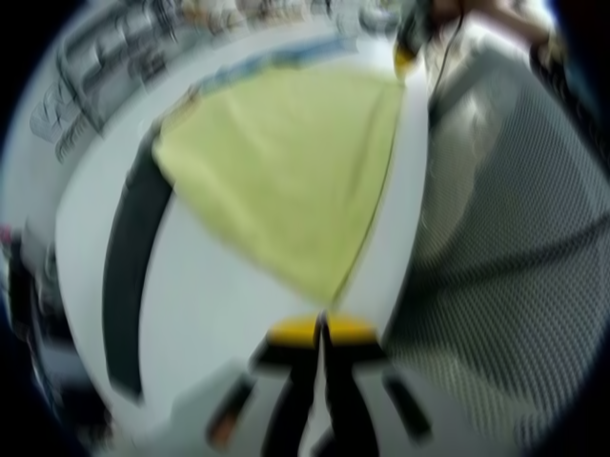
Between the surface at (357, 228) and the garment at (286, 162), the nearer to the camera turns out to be the surface at (357, 228).
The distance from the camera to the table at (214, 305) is 5.8 inches.
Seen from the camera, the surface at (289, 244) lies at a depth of 6.3 inches.
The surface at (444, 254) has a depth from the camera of 5.3 inches.
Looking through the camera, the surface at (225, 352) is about 5.2 inches away.
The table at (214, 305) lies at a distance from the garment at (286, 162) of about 5.9 inches.
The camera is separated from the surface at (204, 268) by 6.3 inches.
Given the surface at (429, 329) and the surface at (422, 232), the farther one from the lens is the surface at (422, 232).
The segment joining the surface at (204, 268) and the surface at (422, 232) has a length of 7.6 inches.
